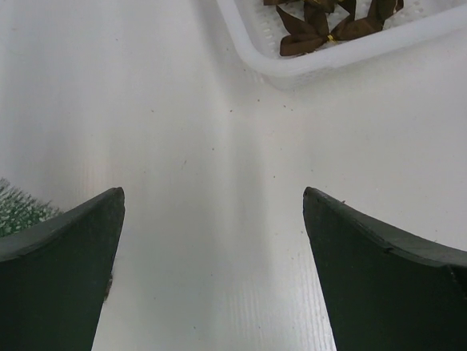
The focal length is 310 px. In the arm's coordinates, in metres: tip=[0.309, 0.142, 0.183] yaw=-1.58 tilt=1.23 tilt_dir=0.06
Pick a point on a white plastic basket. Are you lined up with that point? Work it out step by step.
White plastic basket: pixel (405, 30)
Going straight down, the gripper lands at: (246, 233)
Gap right in the image: about 0.134 m
Gap up in the image: about 0.133 m
Image right, in the arm's axes = (cos(yaw), sin(yaw)) = (cos(-1.58), sin(-1.58)) = (-0.009, -1.000)
Image up, in the arm's axes = (-sin(yaw), cos(yaw)) = (1.000, -0.009)
Move = gap right * image right + gap up * image up = 0.134 * (-0.009, -1.000) + 0.133 * (1.000, -0.009) = (0.132, -0.135) m
Target = tip + move = (0.309, 0.142) + (0.132, -0.135) = (0.441, 0.007) m
Distance to move = sqrt(0.132^2 + (-0.135)^2) = 0.189 m
Lined up (within 0.02 m)? 0.189 >= 0.02, so no
